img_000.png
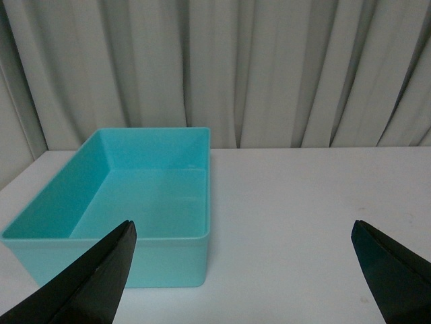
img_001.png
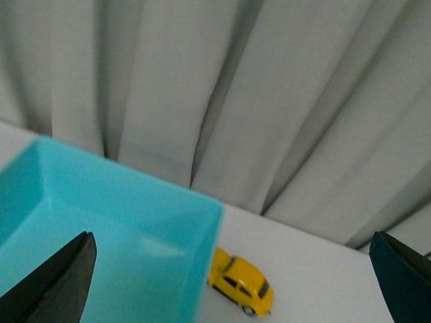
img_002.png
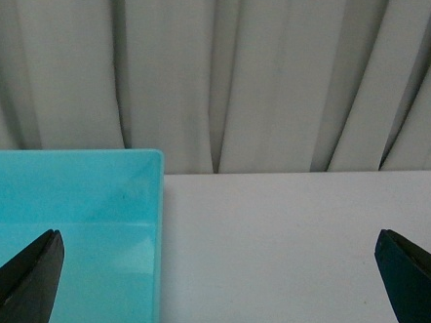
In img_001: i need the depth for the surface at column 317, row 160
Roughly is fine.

The surface at column 317, row 160 sits about 45 cm away.

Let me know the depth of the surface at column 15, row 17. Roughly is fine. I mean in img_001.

Its depth is about 42 cm.

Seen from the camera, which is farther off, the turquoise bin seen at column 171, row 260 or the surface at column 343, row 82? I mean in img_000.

The surface at column 343, row 82.

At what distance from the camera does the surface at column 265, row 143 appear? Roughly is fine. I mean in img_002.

Roughly 56 cm.

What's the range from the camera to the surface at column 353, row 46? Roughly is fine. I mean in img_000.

About 56 cm from the camera.

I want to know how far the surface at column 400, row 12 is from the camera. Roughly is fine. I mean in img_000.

Looks like 52 cm.

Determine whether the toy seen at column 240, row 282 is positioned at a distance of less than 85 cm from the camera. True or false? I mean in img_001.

True

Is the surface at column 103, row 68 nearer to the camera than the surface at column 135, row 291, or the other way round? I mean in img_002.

the surface at column 135, row 291

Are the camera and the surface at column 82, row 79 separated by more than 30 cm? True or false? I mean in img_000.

True

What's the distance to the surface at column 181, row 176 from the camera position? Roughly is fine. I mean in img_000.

It's 59 cm away.

